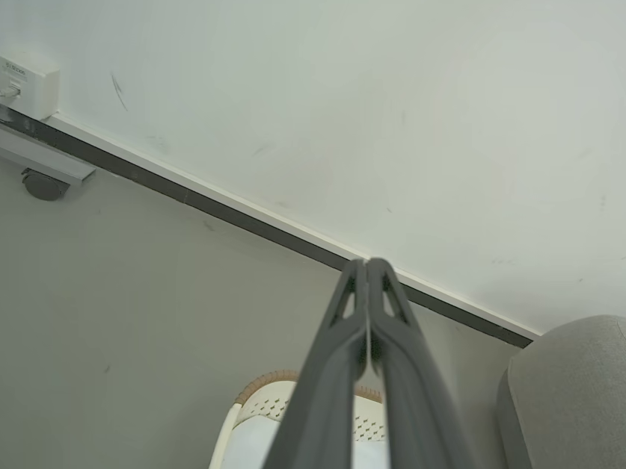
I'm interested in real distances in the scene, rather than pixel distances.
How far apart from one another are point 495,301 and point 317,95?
0.63 meters

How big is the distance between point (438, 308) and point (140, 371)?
64.8 centimetres

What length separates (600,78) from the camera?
53.3cm

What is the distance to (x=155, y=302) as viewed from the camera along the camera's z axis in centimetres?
61.6

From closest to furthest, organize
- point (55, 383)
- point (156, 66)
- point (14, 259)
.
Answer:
point (55, 383), point (14, 259), point (156, 66)

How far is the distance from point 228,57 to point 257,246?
1.205 ft

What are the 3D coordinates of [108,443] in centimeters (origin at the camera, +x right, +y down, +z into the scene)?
(-24.6, 25.3, 45.5)

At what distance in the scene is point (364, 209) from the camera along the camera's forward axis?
74.9 centimetres

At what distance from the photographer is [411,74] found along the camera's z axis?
585 mm

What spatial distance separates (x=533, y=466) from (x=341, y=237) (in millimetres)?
540

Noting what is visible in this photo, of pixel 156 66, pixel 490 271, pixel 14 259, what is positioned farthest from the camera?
pixel 490 271

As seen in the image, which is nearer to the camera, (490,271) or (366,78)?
(366,78)

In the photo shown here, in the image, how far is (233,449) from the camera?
1.443 ft

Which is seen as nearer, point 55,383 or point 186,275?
point 55,383

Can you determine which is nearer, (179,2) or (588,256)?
(179,2)

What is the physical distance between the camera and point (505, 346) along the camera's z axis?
2.927 ft

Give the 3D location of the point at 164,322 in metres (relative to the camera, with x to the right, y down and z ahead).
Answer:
(-0.231, 0.140, 0.598)

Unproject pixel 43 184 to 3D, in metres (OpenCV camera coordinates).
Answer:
(-0.443, -0.082, 0.648)

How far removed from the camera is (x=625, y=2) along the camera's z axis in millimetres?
471

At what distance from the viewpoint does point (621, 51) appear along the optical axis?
19.90 inches

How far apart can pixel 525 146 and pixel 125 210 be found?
2.461ft

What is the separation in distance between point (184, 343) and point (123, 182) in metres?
0.38

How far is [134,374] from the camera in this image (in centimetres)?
52.5
